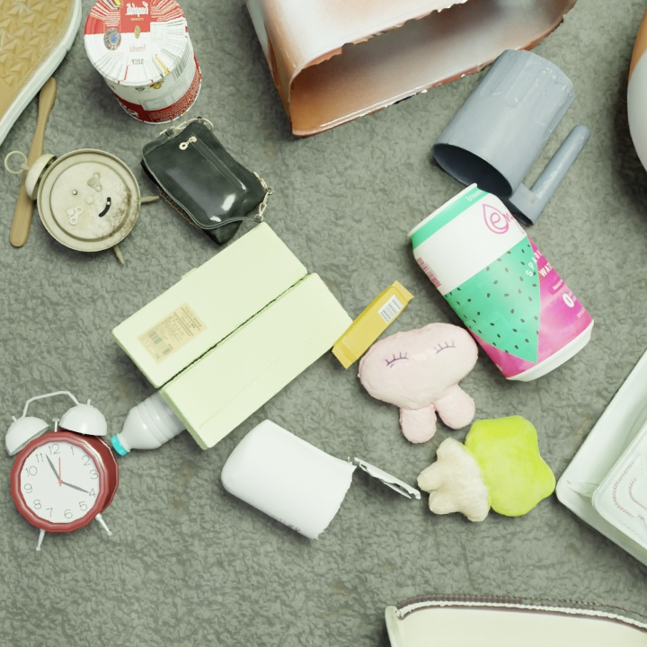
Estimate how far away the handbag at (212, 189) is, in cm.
76.5
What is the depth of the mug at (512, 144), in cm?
74.1
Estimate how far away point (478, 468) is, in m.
0.72
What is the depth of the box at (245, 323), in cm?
73.7
